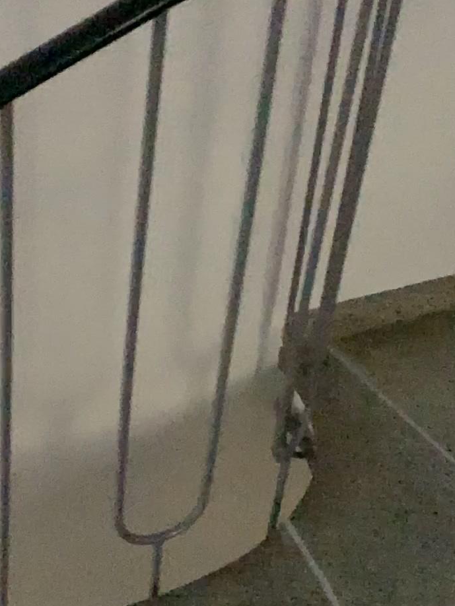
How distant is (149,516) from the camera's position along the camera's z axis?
7.15 feet

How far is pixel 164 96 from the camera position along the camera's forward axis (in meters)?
1.74

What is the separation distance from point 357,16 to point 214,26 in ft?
0.78

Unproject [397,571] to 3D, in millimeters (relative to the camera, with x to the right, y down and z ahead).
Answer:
(268, 423, 1647)

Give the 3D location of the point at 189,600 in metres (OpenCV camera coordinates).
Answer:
(-0.06, 0.44, 1.55)

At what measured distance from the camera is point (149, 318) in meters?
1.93

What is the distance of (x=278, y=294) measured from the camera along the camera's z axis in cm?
202

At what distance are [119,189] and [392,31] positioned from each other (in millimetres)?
553

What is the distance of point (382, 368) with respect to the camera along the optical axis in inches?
83.0

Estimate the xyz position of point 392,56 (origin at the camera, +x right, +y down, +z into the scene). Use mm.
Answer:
(294, -439, 1907)

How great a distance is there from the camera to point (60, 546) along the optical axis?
2098mm

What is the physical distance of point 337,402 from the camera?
6.60 feet

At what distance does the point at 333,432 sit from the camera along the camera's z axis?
76.8 inches

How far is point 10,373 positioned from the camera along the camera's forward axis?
5.41 ft

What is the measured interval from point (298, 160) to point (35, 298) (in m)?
0.53
